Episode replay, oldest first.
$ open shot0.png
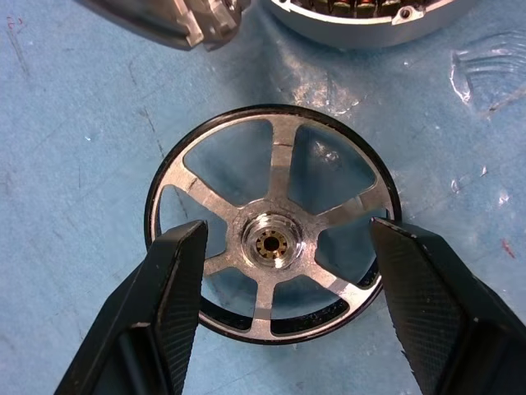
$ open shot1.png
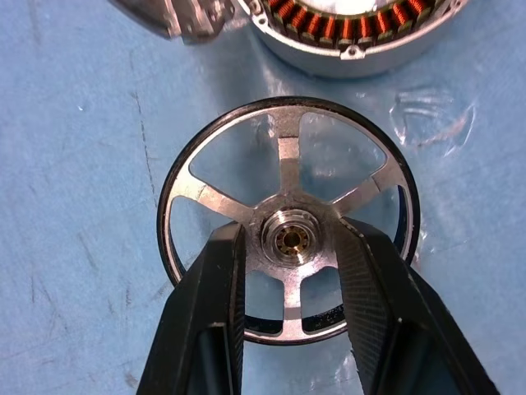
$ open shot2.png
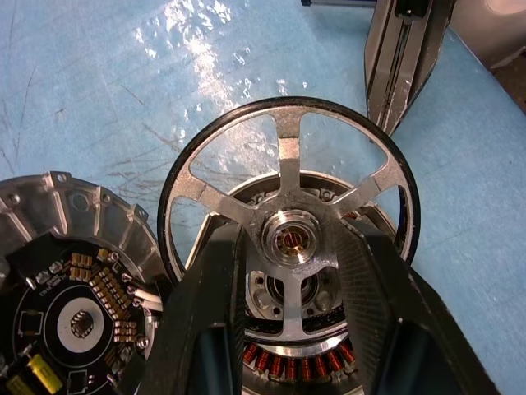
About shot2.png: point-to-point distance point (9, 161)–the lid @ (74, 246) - 7 inches
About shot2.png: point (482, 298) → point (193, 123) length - 7 inches
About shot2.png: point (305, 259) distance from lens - 4 inches
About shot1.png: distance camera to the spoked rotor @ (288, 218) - 4 inches
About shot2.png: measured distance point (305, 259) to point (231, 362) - 2 inches
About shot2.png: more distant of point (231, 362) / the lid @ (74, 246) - the lid @ (74, 246)
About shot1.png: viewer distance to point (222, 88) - 6 inches
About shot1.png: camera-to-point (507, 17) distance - 5 inches
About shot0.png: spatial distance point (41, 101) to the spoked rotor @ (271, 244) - 5 inches
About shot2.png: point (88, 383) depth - 4 inches
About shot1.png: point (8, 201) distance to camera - 7 inches
